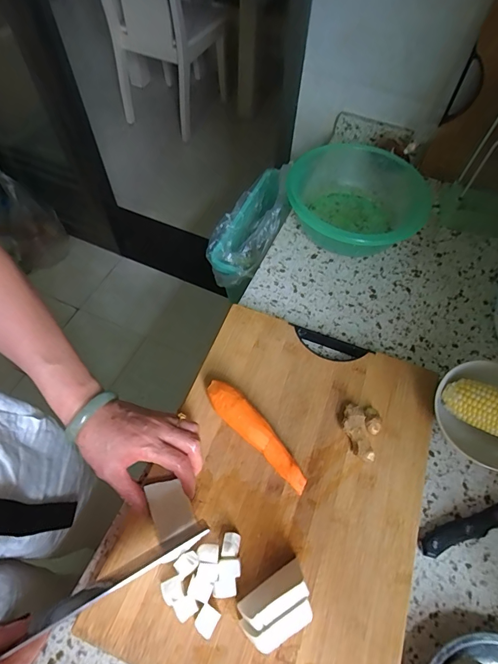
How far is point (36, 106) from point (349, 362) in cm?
134.1

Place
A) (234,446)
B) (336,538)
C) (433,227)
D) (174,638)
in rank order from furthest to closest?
(433,227)
(234,446)
(336,538)
(174,638)

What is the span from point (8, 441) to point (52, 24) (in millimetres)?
1085

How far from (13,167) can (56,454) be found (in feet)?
4.62

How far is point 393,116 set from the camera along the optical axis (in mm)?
750

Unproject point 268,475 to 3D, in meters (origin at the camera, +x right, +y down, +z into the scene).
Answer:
(0.022, 0.162, 0.431)

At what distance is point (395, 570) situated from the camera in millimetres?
384

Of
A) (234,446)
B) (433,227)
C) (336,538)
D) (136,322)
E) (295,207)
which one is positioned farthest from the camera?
(136,322)

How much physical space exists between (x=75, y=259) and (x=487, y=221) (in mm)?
1472

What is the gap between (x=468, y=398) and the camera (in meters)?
0.44

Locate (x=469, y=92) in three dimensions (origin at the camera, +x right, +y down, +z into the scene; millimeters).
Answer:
(366, -397, 623)

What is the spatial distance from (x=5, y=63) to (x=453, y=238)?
1361 millimetres

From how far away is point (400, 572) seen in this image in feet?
1.26

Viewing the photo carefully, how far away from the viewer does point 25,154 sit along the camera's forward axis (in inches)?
54.77

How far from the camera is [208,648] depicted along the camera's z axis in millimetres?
350

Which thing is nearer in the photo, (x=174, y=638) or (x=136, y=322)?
(x=174, y=638)

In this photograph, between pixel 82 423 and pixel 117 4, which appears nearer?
pixel 82 423

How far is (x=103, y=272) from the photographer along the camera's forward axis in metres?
1.59

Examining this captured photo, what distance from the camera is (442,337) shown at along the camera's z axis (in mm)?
552

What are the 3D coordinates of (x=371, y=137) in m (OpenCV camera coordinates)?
(0.248, -0.395, 0.765)

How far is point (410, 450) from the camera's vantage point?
0.45m

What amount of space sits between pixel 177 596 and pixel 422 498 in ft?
0.94
